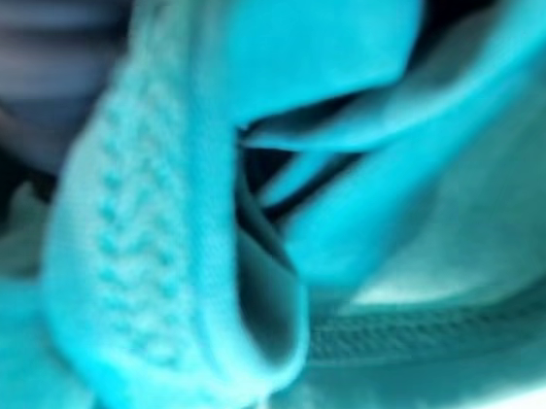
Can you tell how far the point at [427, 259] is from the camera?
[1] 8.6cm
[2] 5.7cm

1

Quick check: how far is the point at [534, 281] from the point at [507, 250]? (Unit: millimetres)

12mm

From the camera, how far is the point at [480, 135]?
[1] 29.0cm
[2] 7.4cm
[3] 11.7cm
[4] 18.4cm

2

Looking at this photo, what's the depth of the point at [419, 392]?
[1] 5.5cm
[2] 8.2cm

2

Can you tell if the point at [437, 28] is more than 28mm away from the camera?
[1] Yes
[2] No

1

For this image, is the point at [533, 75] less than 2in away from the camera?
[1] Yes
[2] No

2

